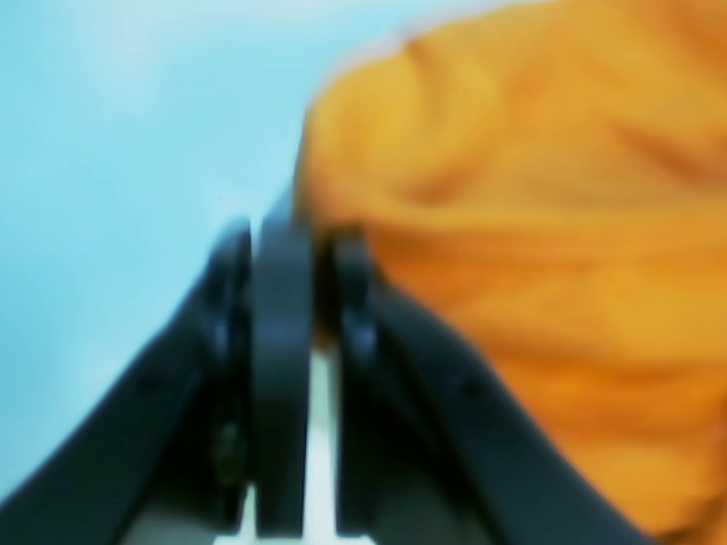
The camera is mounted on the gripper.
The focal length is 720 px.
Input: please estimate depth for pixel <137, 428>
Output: 7.4 cm from the camera.
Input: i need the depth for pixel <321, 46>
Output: I'd say 18.2 cm.
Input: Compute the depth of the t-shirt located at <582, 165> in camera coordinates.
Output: I'd estimate 16.8 cm.
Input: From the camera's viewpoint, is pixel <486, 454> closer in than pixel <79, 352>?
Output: Yep
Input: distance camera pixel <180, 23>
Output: Its depth is about 17.8 cm.
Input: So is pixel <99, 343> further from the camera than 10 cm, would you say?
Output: Yep
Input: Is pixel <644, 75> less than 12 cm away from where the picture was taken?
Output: Nope
